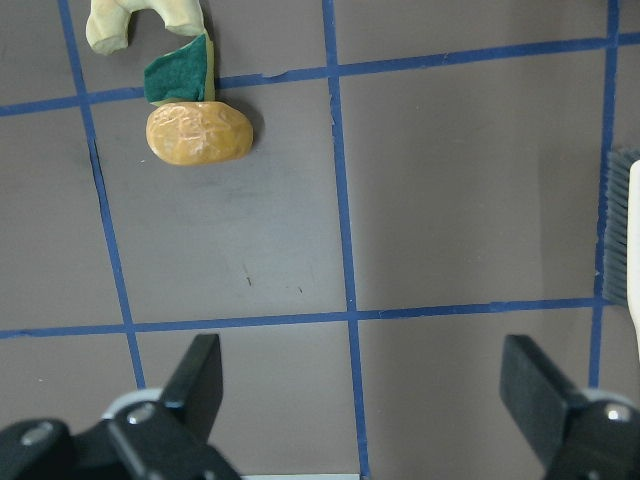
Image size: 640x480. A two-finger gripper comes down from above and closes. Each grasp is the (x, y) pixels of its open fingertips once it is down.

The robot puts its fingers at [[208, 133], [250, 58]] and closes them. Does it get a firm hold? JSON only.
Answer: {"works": false, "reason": "finger_hits_object"}

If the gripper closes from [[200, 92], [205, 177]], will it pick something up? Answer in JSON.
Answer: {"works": true}

